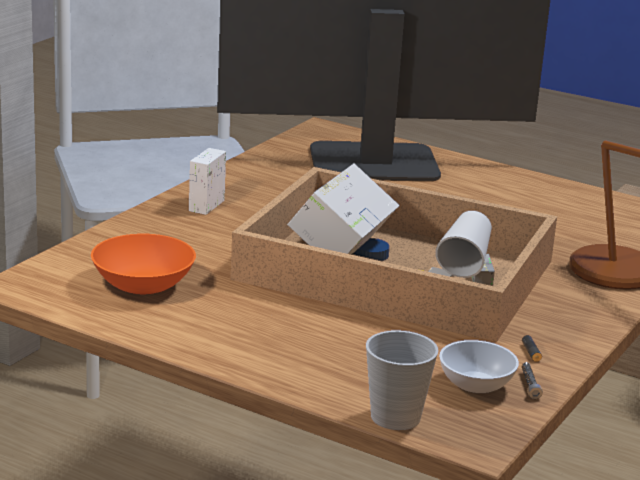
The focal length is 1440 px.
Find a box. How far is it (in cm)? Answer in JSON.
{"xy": [207, 181], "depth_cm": 227.4}
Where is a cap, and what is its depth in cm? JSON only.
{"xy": [374, 249], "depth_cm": 216.2}
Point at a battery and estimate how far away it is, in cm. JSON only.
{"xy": [531, 348], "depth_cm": 191.4}
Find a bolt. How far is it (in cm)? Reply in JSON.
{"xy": [531, 382], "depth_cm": 182.7}
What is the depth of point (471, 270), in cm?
205.0
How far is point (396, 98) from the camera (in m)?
2.476
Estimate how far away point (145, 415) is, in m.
3.173
